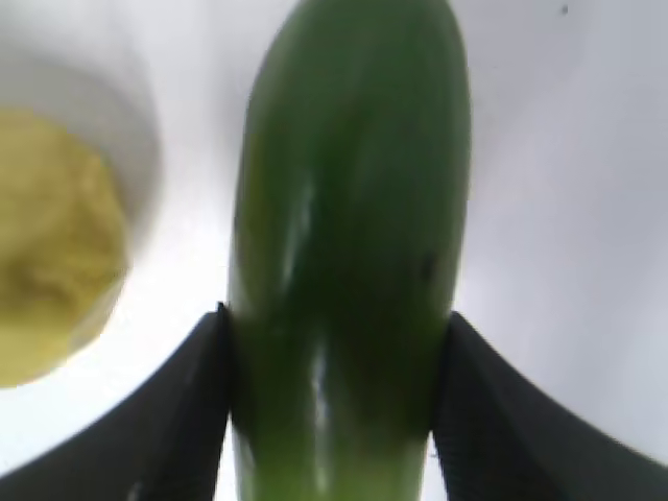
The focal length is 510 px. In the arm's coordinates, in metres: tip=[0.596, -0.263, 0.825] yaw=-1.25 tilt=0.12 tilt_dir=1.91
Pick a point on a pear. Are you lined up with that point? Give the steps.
Pear: pixel (52, 262)
Going straight down, the gripper lands at: (331, 339)
Gap right in the image ≈ -0.055 m
Gap up in the image ≈ 0.025 m
Image right, in the arm's axes = (cos(yaw), sin(yaw)) = (cos(-1.25), sin(-1.25)) = (0.315, -0.949)
Image up, in the arm's axes = (-sin(yaw), cos(yaw)) = (0.949, 0.315)
Move = gap right × image right + gap up × image up = -0.055 × (0.315, -0.949) + 0.025 × (0.949, 0.315) = (0.006, 0.060) m
Goal = tip + move = (0.596, -0.263) + (0.006, 0.060) = (0.602, -0.203) m
Length of the move = √(0.006² + 0.060²) = 0.060 m
Lined up (within 0.02 m)? 0.060 ≥ 0.02, so no
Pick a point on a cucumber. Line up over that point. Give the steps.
Cucumber: pixel (350, 240)
Going straight down, the gripper lands at: (331, 339)
Gap right in the image ≈ 0.005 m
Gap up in the image ≈ 0.034 m
Image right, in the arm's axes = (cos(yaw), sin(yaw)) = (cos(-1.25), sin(-1.25)) = (0.315, -0.949)
Image up, in the arm's axes = (-sin(yaw), cos(yaw)) = (0.949, 0.315)
Move = gap right × image right + gap up × image up = 0.005 × (0.315, -0.949) + 0.034 × (0.949, 0.315) = (0.034, 0.006) m
Goal = tip + move = (0.596, -0.263) + (0.034, 0.006) = (0.630, -0.257) m
Length of the move = √(0.034² + 0.006²) = 0.035 m
Lined up to begin with (within 0.02 m)? 0.035 ≥ 0.02, so no
